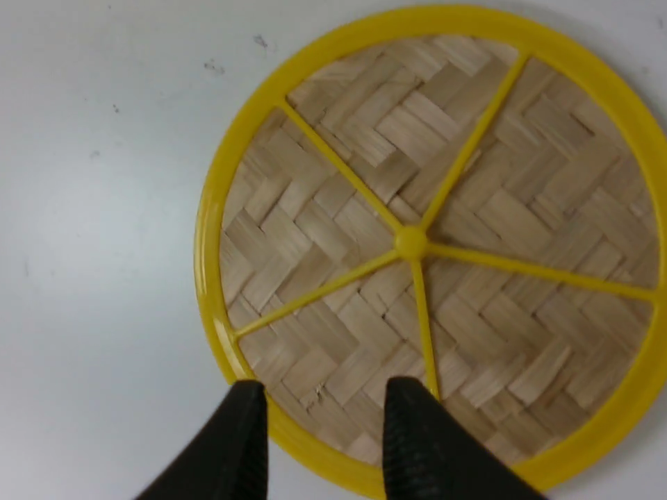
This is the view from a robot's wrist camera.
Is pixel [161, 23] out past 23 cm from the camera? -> yes
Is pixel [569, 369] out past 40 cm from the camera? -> no
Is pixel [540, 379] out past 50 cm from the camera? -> no
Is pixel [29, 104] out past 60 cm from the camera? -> no
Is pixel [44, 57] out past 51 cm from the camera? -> no
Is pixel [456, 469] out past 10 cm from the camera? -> no
